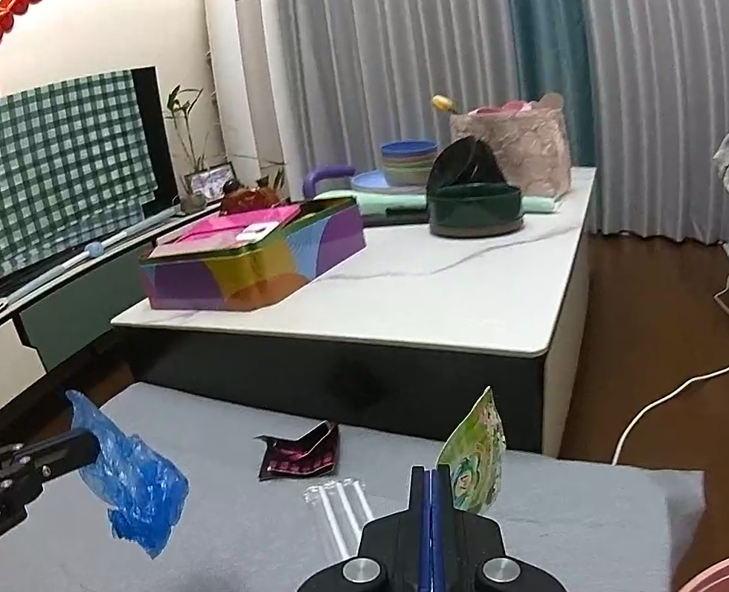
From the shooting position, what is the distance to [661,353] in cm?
96.2

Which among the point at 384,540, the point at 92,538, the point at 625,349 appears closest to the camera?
the point at 384,540

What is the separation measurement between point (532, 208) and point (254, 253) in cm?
46.8

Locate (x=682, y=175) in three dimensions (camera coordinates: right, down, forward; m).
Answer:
(1.375, -0.608, 1.637)

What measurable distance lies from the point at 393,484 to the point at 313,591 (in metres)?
0.30

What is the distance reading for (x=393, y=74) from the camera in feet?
6.96

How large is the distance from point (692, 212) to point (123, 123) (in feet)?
8.03

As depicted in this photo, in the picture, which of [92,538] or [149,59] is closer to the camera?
[92,538]

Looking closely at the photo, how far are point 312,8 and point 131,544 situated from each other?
2.56 meters

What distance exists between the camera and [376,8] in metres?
2.01

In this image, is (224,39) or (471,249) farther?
(224,39)

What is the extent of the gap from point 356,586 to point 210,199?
6.634 ft

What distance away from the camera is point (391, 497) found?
0.33 metres

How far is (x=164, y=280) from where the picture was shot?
560mm

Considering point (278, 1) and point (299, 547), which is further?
point (278, 1)

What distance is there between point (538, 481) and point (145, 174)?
183.2 cm

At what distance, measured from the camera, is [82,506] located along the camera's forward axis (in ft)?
1.26

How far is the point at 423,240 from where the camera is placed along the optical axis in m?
0.65

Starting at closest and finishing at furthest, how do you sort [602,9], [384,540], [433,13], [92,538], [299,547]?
1. [384,540]
2. [299,547]
3. [92,538]
4. [602,9]
5. [433,13]

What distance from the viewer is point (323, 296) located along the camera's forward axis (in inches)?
19.75

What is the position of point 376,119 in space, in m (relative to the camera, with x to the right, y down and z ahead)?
(0.036, -0.919, 2.251)

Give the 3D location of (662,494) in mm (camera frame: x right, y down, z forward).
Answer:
(225, 145, 269)

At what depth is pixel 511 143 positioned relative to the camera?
792mm
